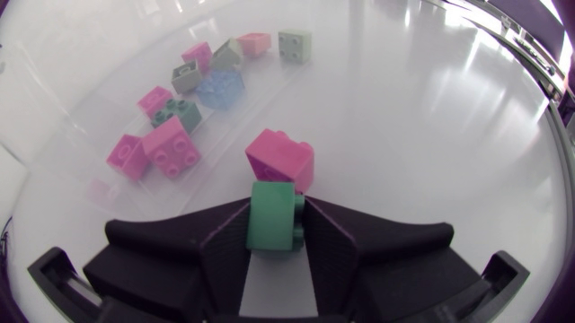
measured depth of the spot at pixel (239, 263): 6.7 centimetres
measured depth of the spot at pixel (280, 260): 9.7 centimetres
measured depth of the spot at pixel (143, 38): 37.0 centimetres
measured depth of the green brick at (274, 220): 8.0 centimetres
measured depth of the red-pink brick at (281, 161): 9.8 centimetres
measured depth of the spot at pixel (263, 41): 22.7 centimetres
